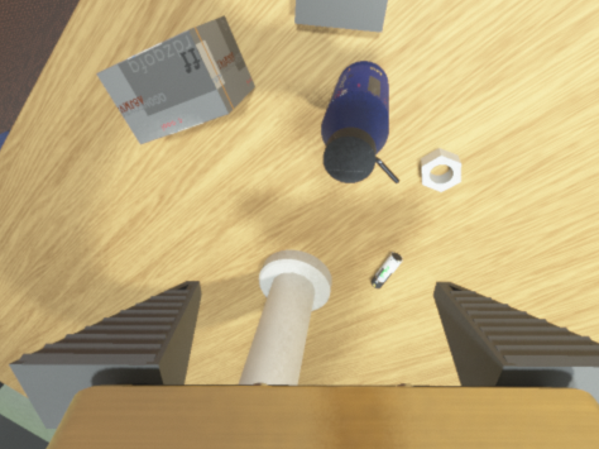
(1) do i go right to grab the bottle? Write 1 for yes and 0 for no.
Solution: 1
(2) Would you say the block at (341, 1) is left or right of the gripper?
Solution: right
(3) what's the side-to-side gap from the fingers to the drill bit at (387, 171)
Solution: right by 8.4cm
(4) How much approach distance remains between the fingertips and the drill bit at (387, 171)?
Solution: roughly 22.4cm
